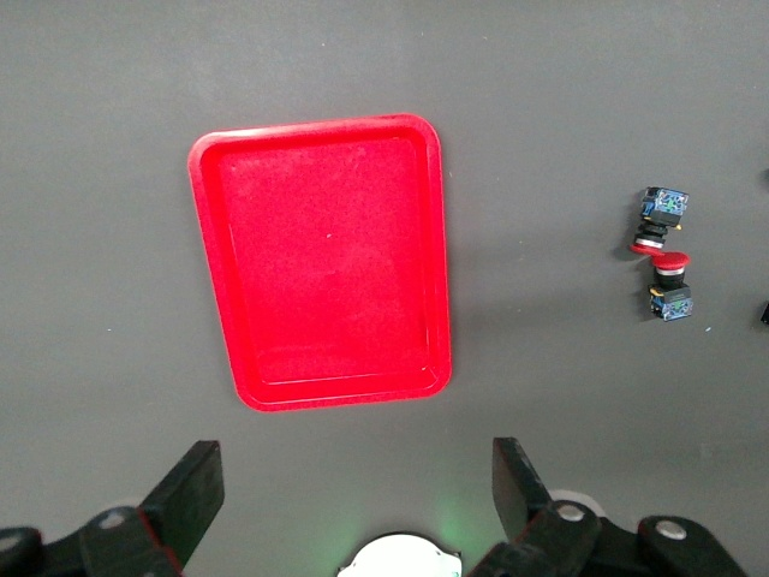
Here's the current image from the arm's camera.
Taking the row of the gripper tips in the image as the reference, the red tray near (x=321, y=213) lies above it.
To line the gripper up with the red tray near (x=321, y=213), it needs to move 0.067 meters to the left.
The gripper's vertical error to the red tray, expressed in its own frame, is 0.121 meters up.
